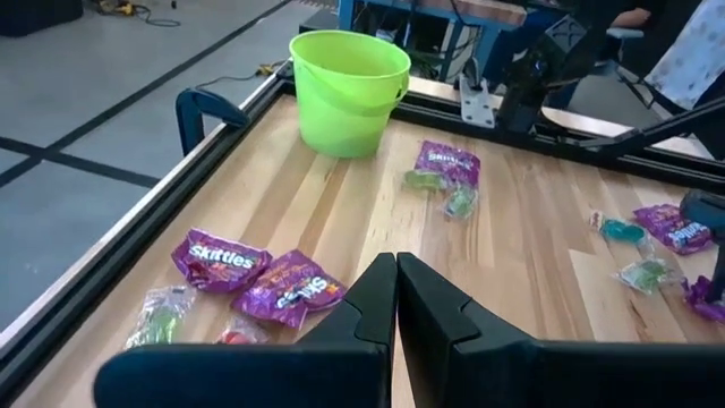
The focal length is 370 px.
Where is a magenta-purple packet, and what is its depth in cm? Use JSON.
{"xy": [683, 236], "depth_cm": 43.8}
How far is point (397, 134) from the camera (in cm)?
53.8
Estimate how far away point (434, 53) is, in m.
2.671
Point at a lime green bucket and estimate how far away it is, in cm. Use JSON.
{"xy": [366, 67], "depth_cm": 50.5}
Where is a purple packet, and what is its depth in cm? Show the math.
Position in the image: (220, 264)
Edges: (173, 251), (255, 277)
Size in the image = sqrt((255 - 173)^2 + (277 - 251)^2) = 86 px
Real size: about 7.4 cm
Depth = focal length * real size / size in the image = 370 * 7.4 / 86 = 31.8 cm
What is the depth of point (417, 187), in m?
0.449
